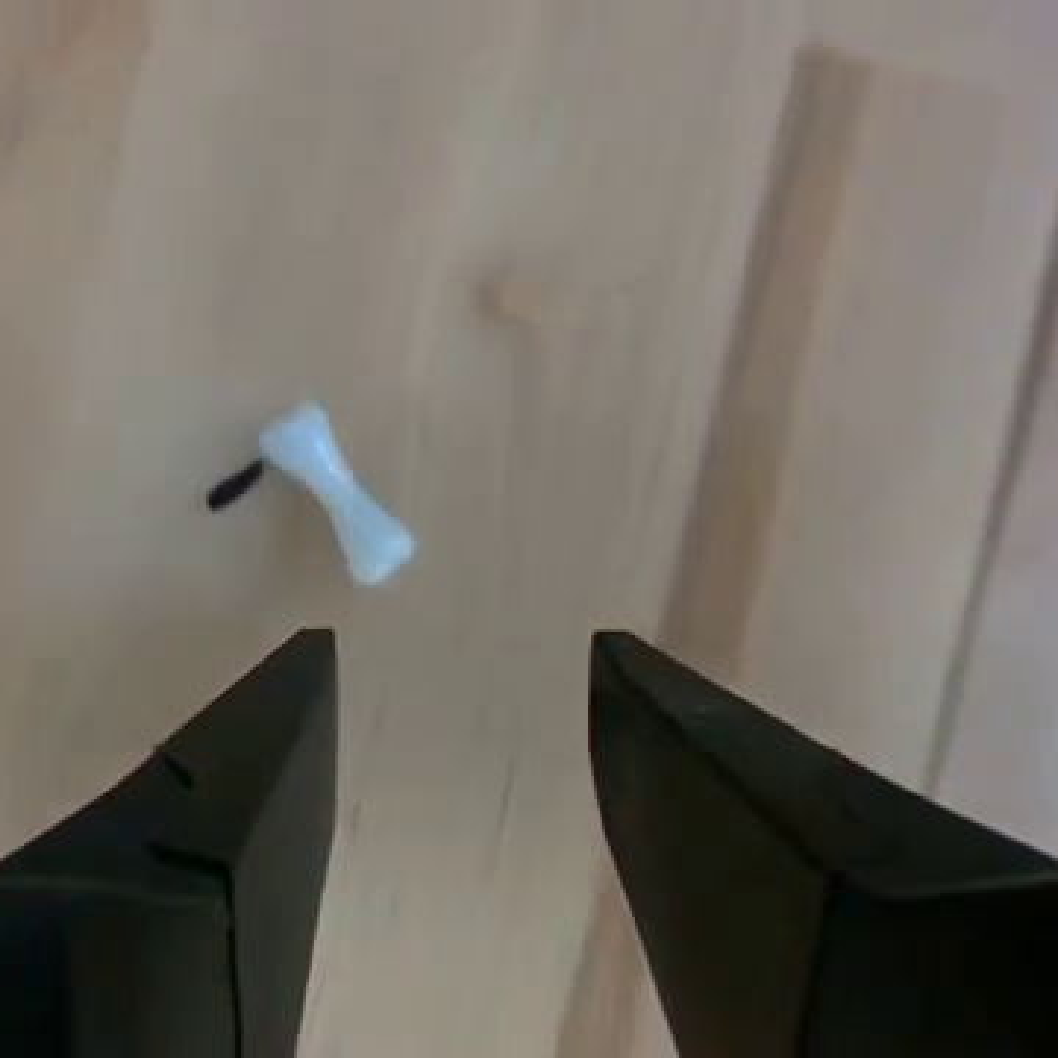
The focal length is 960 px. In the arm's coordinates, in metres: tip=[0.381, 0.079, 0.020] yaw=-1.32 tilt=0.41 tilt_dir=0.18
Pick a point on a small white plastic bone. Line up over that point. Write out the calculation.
Small white plastic bone: at (339, 492)
Going straight down, the gripper lands at: (465, 668)
Error right in the picture ≈ -0.017 m
Error up in the picture ≈ 0.024 m
Picture right, in the arm's axes = (cos(yaw), sin(yaw)) = (cos(-1.32), sin(-1.32)) = (0.248, -0.969)
Picture up, in the arm's axes = (-sin(yaw), cos(yaw)) = (0.969, 0.248)
Move = error right · picture right + error up · picture up = -0.017 · (0.248, -0.969) + 0.024 · (0.969, 0.248) = (0.019, 0.022) m
New position = tip + move = (0.381, 0.079) + (0.019, 0.022) = (0.400, 0.101) m
Length of the move = √(0.019² + 0.022²) = 0.029 m
Already lined up (within 0.02 m)? 0.029 ≥ 0.02, so no
